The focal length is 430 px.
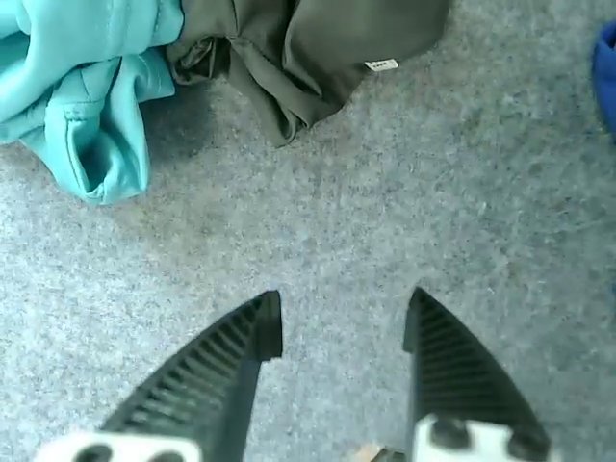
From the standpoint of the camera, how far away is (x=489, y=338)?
249mm

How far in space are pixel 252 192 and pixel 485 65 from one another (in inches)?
5.76

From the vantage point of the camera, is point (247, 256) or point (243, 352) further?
point (247, 256)

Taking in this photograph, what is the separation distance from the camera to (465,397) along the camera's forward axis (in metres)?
0.086

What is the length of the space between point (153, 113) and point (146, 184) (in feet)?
0.231

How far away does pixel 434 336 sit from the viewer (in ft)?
0.354

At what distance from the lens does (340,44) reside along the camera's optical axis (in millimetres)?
210

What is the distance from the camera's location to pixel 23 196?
275 mm

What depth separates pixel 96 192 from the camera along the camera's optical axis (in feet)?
0.646

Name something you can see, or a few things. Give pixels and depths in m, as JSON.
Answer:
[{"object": "bunched turquoise fabric shirt", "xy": [78, 78], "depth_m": 0.194}]

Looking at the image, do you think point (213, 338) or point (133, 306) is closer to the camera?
point (213, 338)

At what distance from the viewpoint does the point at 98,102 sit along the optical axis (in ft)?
0.657

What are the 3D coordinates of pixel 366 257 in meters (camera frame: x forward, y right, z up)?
(0.253, 0.035, -0.015)

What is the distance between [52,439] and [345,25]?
0.311 metres

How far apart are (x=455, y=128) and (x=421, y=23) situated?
60 mm

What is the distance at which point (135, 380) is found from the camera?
0.913 feet

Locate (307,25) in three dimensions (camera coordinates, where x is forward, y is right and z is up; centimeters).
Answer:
(20.1, 0.1, 9.5)

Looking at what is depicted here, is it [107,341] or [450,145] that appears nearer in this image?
[450,145]
